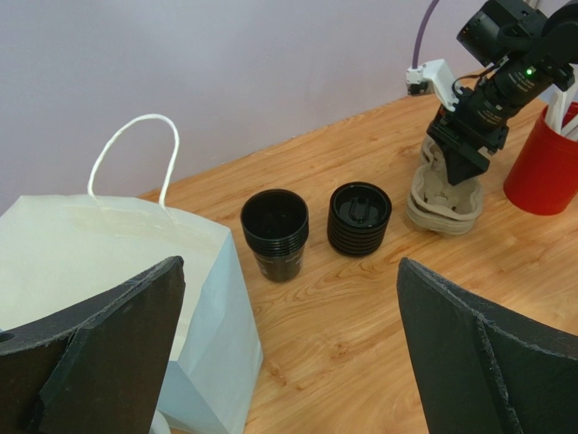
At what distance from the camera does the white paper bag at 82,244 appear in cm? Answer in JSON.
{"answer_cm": 36.9}
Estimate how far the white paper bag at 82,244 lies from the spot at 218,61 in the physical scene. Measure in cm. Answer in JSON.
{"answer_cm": 38.8}
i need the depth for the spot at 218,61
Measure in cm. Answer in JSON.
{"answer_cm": 62.9}
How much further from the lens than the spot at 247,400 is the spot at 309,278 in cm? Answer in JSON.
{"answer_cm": 14.6}
